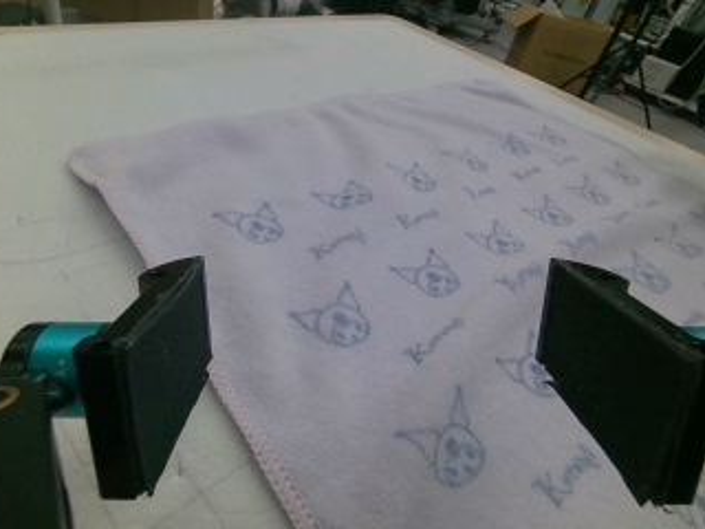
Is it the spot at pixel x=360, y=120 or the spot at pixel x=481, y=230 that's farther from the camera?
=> spot at pixel x=360, y=120
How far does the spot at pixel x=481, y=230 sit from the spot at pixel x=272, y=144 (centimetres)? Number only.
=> 12.4
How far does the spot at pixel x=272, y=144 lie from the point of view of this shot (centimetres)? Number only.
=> 26.8
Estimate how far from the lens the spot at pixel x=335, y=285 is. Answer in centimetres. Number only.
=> 19.3
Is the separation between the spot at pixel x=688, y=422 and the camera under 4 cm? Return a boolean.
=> False
